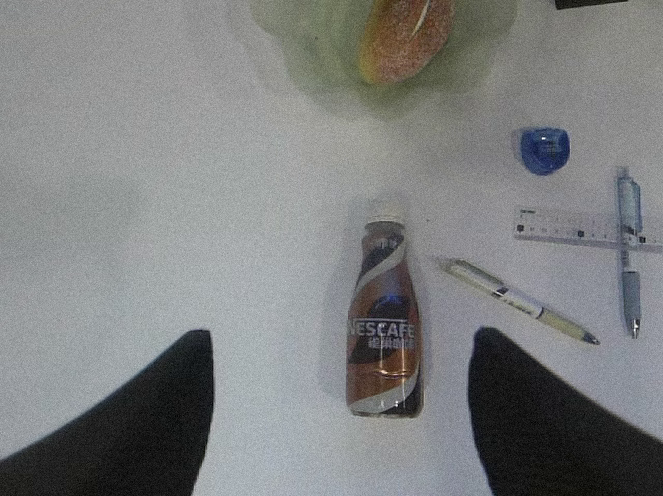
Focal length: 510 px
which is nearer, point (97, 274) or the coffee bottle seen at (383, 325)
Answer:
The coffee bottle seen at (383, 325).
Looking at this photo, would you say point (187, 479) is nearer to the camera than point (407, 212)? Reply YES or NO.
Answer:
YES.
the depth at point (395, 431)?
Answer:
41.4 centimeters.
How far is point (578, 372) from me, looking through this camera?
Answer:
42.4 centimeters.
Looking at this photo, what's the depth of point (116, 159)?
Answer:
44.9 centimeters.
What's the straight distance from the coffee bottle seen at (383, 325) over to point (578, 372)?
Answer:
18.0 centimeters.
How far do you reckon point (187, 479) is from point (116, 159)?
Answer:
39.9 centimeters.
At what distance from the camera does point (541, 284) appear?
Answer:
43.6 centimeters.
